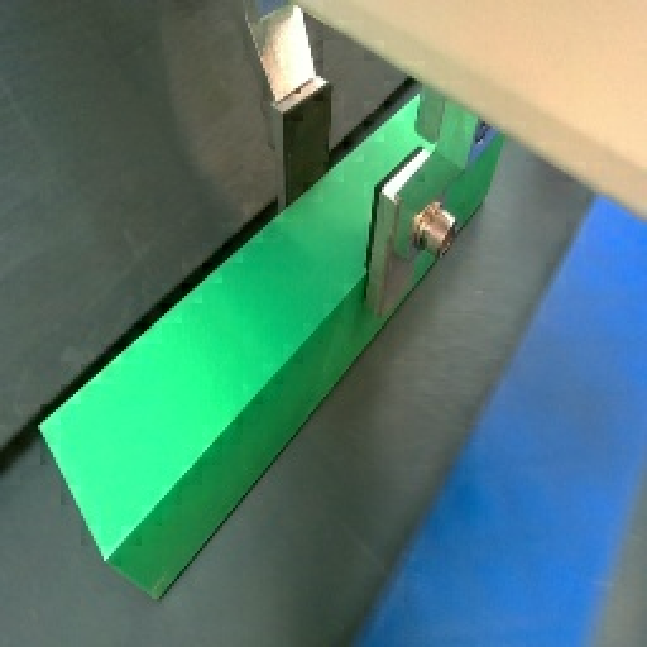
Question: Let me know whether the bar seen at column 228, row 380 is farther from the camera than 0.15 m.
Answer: no

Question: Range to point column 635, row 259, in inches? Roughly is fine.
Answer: 5 in

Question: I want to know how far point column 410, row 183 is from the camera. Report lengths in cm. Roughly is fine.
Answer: 11 cm

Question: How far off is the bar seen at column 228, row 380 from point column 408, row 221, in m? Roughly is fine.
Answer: 0.06 m

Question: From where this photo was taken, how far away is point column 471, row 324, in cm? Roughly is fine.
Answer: 17 cm

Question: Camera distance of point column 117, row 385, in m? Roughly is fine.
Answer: 0.11 m

